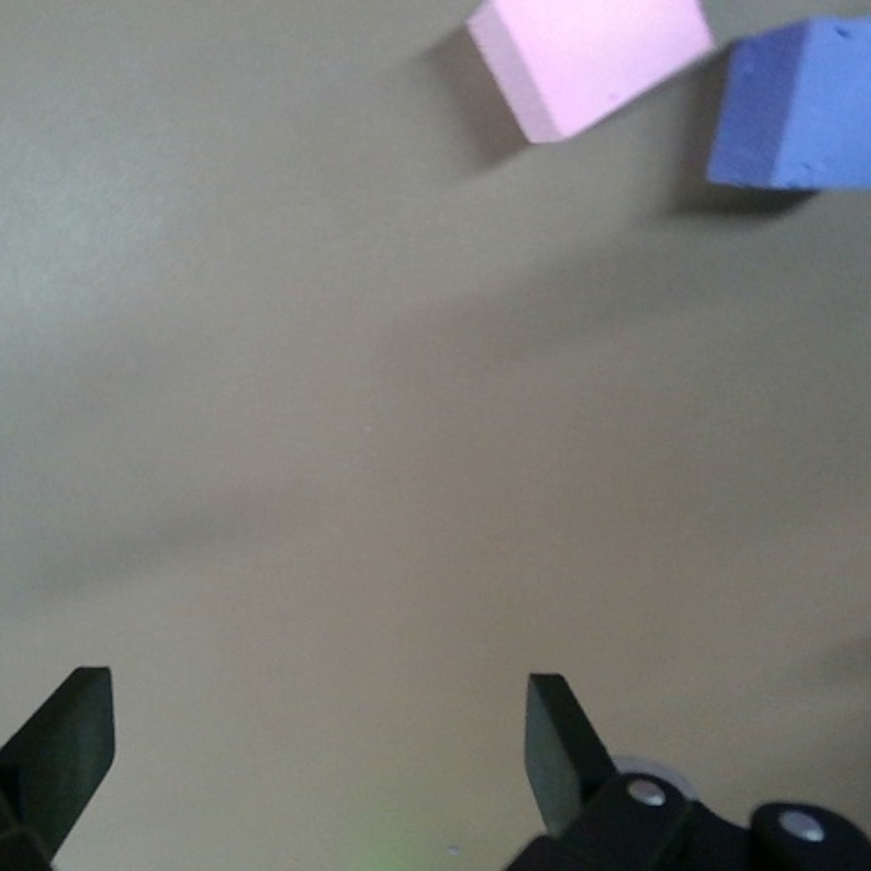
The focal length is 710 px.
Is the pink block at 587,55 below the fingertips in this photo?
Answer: No.
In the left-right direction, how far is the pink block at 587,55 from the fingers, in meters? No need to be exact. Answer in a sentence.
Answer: The off-center distance of the pink block at 587,55 from the gripper centerline is 0.09 meters right.
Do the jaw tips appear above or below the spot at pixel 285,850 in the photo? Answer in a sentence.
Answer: The jaw tips appear above the spot at pixel 285,850 in the photo.
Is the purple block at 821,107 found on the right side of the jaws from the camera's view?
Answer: yes
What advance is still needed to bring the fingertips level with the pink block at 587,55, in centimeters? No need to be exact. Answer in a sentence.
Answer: For the fingertips to be even with the pink block at 587,55, the arm must advance 12 centimeters.
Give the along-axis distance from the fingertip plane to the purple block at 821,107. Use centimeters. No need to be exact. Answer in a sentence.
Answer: Along where the gripper points, the separation between its tips and the purple block at 821,107 is 13 centimeters.
